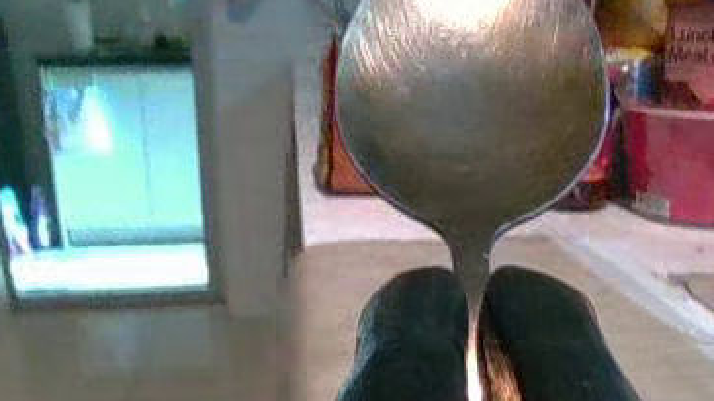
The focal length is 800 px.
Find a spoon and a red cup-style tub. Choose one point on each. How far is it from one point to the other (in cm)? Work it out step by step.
Spoon: pixel (472, 71), depth: about 12.3 cm
Red cup-style tub: pixel (703, 167), depth: about 56.9 cm
Gap in the image plane: about 20.2 cm
Depth gap = 56.9 - 12.3 = 44.6 cm
Distance = sqrt(gap in the image plane^2 + depth gap^2) = sqrt(20.2^2 + 44.6^2) = 49.0 cm
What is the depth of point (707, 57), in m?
0.577
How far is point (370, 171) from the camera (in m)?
0.124
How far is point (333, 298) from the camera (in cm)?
41.3
